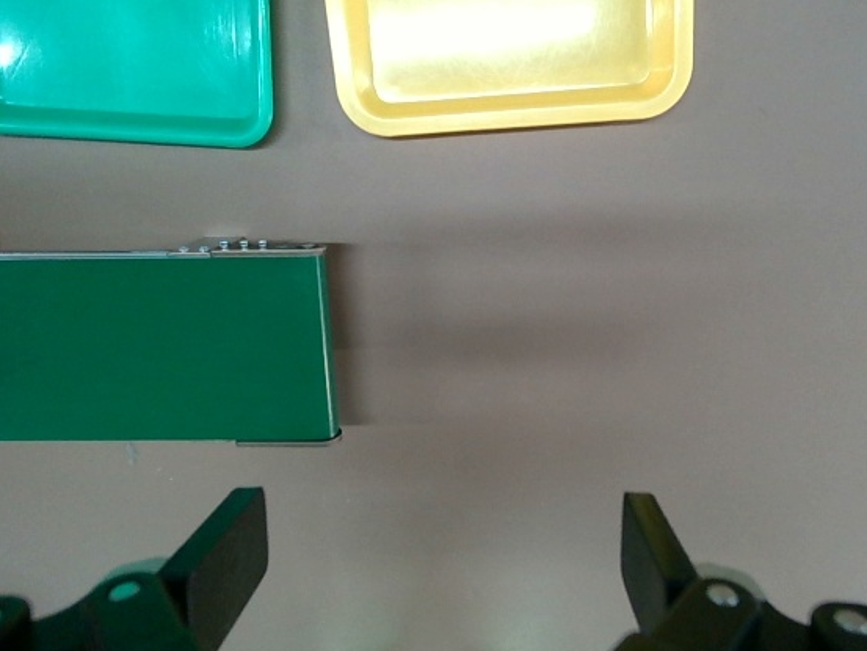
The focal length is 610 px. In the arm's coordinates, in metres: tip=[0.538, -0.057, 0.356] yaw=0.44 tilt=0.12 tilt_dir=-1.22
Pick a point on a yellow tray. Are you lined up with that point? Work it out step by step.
Yellow tray: pixel (480, 18)
Where the gripper would land: (477, 258)
Gap right in the picture ~ 0.005 m
Gap up in the picture ~ 0.188 m
Picture right, in the arm's axes = (cos(yaw), sin(yaw)) = (cos(0.44), sin(0.44)) = (0.905, 0.426)
Picture up, in the arm's axes = (-sin(yaw), cos(yaw)) = (-0.426, 0.905)
Move = gap right * picture right + gap up * picture up = 0.005 * (0.905, 0.426) + 0.188 * (-0.426, 0.905) = (-0.076, 0.172) m
Goal = tip + move = (0.538, -0.057) + (-0.076, 0.172) = (0.462, 0.115) m
Distance to move = sqrt((-0.076)**2 + 0.172**2) = 0.188 m
Lined up (within 0.02 m)? 0.188 >= 0.02, so no
